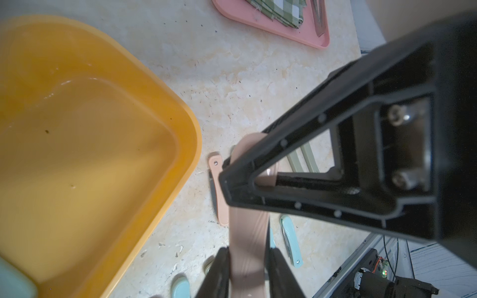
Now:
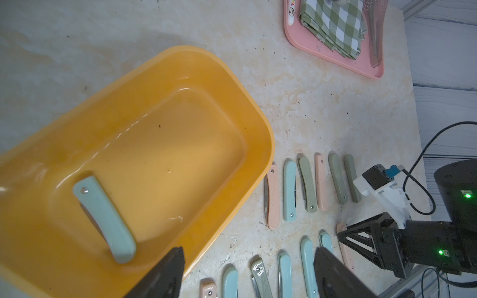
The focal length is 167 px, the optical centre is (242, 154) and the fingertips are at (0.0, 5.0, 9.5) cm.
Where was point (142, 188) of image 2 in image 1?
[34, 216]
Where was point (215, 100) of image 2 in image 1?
[126, 90]
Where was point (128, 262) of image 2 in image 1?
out of view
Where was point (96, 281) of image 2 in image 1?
out of view
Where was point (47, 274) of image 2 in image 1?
out of view
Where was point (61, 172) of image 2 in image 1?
out of view
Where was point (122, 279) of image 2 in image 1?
out of view
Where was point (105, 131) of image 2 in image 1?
out of view
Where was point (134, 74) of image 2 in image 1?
out of view
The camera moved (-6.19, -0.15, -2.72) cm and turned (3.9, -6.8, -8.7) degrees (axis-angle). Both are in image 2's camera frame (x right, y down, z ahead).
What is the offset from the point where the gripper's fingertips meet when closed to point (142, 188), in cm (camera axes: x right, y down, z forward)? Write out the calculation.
Match in image 1: (34, 216)
Lens distortion: small
Corrected for the turn = (34, 216) rotated by (-3.9, 6.8, 8.7) degrees = (68, 193)
Disparity in x = 68 − 142 = -74 px
Pixels from centre = 68 − 242 = -174 px
Depth = (focal length × move right − pixels from centre × move ahead) ÷ disparity = (167 × (-6.19) − (-174) × (-2.72)) ÷ (-74) = (-1033.73 − 473.28) ÷ (-74) = -1507.01 ÷ (-74) = 20.4 cm
Right of the camera ≈ -12.2 cm
Down from the camera ≈ 3.8 cm
From the fingertips = (right, down, depth) − fingertips = (-12.2, 3.8, 20.4) − (0.0, 5.0, 9.5) = (-12.2, -1.2, 10.9) cm
Between the fingers? no
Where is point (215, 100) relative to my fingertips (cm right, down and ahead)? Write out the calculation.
Match in image 1: (126, 90)
Lens distortion: small
Corrected for the turn = (126, 90) rotated by (-3.9, 6.8, 8.7) degrees = (165, 93)
Disparity in x = 165 − 215 = -50 px
Pixels from centre = 165 − 242 = -77 px
Depth = (focal length × move right − pixels from centre × move ahead) ÷ disparity = (167 × (-6.19) − (-77) × (-2.72)) ÷ (-50) = (-1033.73 − 209.44) ÷ (-50) = -1243.17 ÷ (-50) = 24.9 cm
Right of the camera ≈ -4.0 cm
Down from the camera ≈ -7.5 cm
From the fingertips = (right, down, depth) − fingertips = (-4.0, -7.5, 24.9) − (0.0, 5.0, 9.5) = (-4.0, -12.5, 15.4) cm
Between the fingers? no
